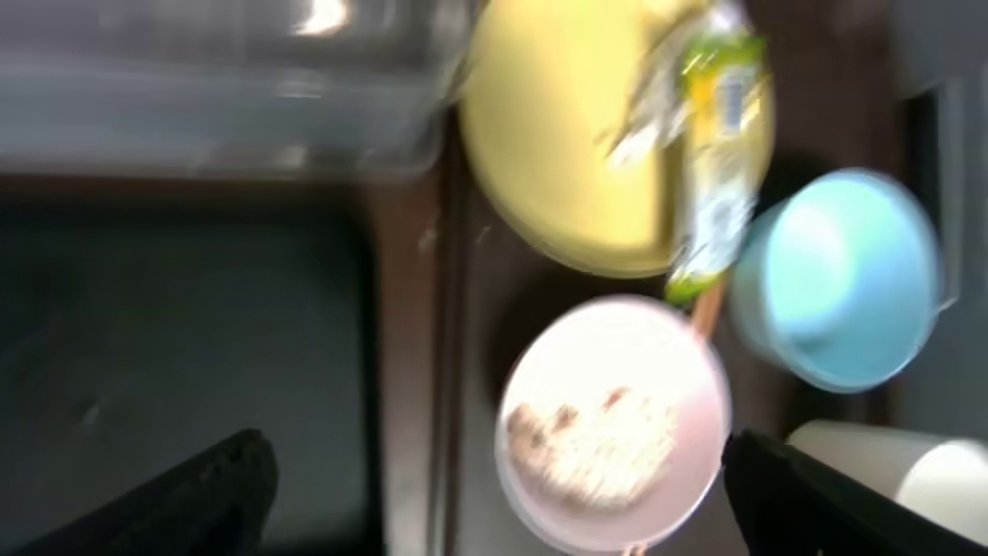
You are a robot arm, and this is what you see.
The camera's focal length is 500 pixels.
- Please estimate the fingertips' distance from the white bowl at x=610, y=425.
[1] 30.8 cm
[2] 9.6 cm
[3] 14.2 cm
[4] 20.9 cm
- [4] 20.9 cm
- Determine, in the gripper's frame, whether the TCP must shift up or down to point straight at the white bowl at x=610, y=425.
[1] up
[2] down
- [2] down
